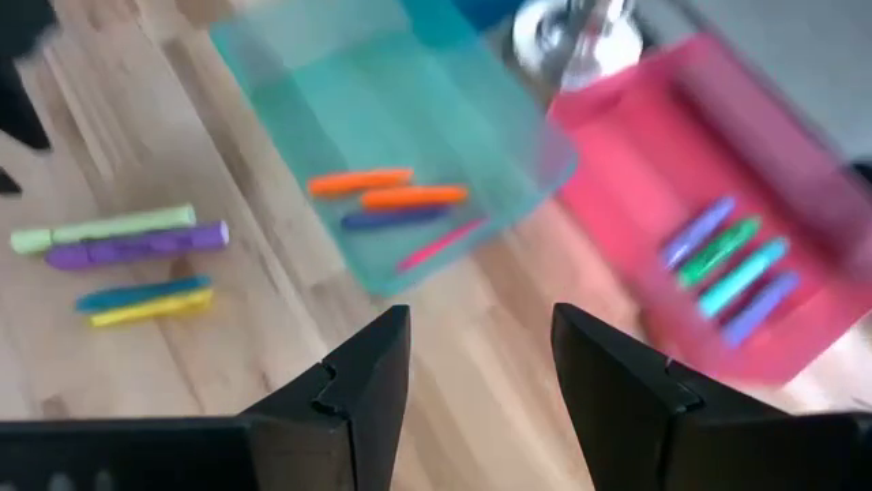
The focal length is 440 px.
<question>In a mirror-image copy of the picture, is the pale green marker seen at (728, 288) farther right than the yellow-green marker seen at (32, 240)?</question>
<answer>no</answer>
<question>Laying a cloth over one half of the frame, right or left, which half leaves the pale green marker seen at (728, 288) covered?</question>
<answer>right</answer>
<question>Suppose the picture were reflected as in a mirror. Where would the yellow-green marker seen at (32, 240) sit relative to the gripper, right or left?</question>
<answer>right</answer>
